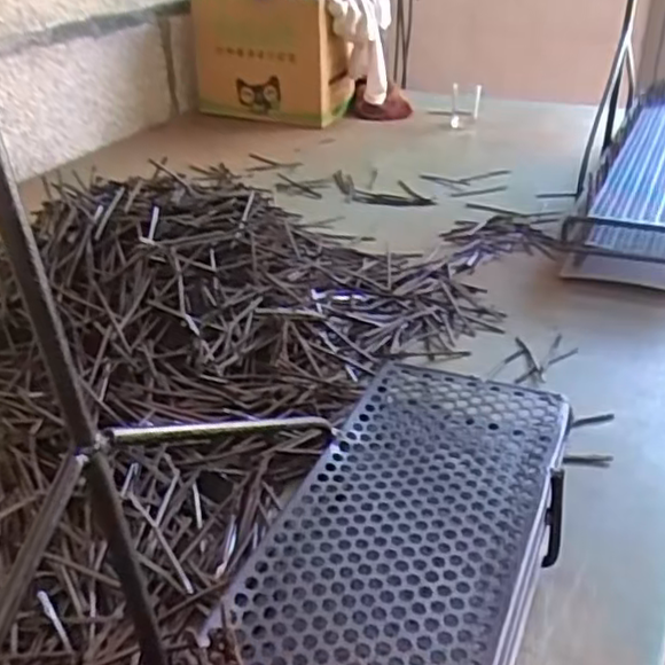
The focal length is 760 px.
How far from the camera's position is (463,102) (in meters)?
1.606

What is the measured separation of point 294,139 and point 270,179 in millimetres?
255

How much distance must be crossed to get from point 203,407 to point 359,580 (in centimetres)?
27.0

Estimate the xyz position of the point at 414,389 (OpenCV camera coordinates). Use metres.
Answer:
(0.061, 0.043, 0.572)

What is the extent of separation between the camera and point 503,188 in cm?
121.9

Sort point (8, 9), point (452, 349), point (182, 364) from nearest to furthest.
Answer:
point (182, 364) → point (452, 349) → point (8, 9)

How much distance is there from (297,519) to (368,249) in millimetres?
619

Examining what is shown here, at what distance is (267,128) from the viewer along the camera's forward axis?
5.057ft

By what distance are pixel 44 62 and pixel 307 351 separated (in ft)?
2.966

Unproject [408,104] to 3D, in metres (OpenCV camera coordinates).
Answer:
(0.164, -0.491, 1.632)

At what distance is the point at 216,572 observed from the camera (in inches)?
20.33

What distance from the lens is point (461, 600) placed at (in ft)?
1.341

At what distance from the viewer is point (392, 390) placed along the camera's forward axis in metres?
0.573

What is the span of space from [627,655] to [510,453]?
0.137 metres

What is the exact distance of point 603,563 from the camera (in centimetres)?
53.5

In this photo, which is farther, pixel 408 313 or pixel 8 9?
pixel 8 9

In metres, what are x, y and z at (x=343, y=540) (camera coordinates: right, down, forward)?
(0.006, 0.121, 0.443)

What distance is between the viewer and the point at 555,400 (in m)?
0.557

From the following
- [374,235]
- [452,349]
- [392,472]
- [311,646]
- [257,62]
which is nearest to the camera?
[311,646]

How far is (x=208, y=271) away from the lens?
0.783 m

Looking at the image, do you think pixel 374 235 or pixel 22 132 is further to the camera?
pixel 22 132

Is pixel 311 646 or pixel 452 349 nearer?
pixel 311 646

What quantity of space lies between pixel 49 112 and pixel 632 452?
3.736 feet
